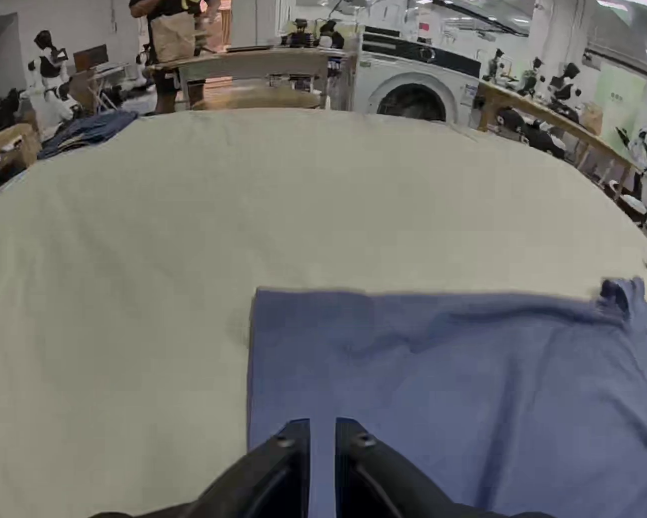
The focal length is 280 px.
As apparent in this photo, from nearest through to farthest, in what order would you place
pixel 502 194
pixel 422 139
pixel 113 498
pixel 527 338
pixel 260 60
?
pixel 113 498 < pixel 527 338 < pixel 502 194 < pixel 422 139 < pixel 260 60

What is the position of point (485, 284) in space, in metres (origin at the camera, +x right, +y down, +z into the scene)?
(0.173, 0.023, 0.273)

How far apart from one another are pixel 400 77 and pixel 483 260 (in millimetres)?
1143

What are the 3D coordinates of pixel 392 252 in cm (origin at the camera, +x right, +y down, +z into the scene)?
(7.3, -0.8, 29.5)

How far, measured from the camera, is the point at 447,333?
221mm

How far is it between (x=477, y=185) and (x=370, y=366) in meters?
0.432

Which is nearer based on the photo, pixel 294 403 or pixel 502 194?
pixel 294 403

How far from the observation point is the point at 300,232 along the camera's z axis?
12.03 inches

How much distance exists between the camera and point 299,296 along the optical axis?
0.238 metres

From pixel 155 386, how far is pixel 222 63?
1.396 metres

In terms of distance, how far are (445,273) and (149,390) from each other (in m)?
0.286

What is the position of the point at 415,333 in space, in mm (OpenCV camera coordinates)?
(75, 59, 217)

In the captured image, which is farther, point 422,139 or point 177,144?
point 422,139

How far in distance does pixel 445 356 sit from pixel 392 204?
0.224 m

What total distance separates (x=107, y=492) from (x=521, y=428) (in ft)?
0.981

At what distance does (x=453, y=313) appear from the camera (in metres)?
0.236

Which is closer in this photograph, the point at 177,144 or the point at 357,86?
the point at 177,144

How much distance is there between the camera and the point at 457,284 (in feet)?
0.878

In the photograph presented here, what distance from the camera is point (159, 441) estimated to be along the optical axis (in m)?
0.137

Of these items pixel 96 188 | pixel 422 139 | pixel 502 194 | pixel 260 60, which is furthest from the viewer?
pixel 260 60

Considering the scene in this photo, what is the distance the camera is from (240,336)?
0.204 meters

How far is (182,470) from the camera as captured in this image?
0.413 ft

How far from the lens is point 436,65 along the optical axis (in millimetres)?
1039
